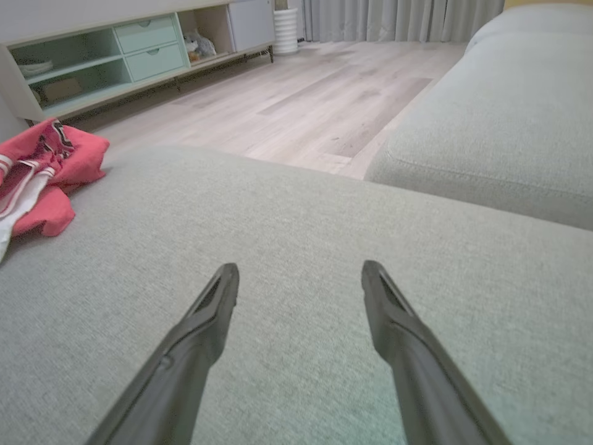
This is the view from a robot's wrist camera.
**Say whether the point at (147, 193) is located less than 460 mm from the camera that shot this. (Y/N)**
Y.

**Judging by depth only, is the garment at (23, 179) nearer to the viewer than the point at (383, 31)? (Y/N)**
Y.

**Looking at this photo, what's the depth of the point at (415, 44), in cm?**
302.1 cm.

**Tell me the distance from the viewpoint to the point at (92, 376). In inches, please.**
6.5 in.

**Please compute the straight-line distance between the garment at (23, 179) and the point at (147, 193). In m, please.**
0.126 m.

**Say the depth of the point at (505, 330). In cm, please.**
16.2 cm.

